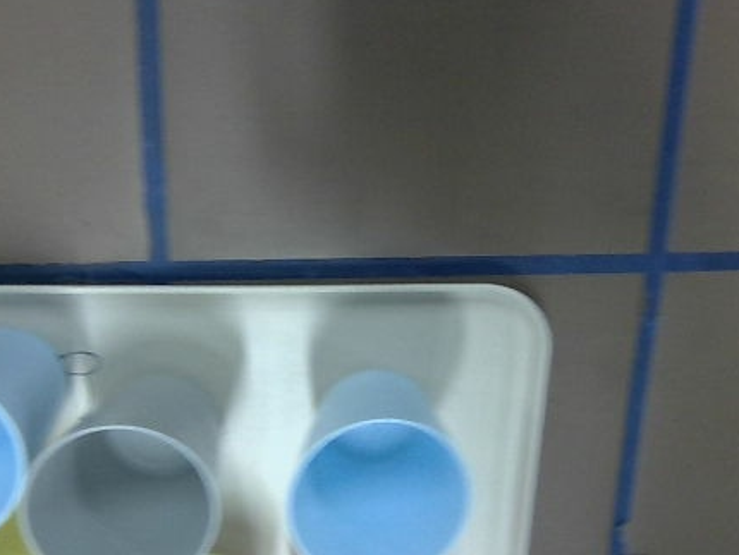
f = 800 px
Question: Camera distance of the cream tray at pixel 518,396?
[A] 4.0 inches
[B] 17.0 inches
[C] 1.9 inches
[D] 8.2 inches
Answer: [B] 17.0 inches

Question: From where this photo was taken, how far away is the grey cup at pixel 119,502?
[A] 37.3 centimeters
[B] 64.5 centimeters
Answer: [A] 37.3 centimeters

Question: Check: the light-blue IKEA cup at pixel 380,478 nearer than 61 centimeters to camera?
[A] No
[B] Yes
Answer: [B] Yes

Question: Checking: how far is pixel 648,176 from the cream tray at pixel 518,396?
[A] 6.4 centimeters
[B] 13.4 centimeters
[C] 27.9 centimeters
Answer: [B] 13.4 centimeters

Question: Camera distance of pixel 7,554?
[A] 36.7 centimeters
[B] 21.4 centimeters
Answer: [A] 36.7 centimeters

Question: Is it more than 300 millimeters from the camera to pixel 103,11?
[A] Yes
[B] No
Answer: [A] Yes

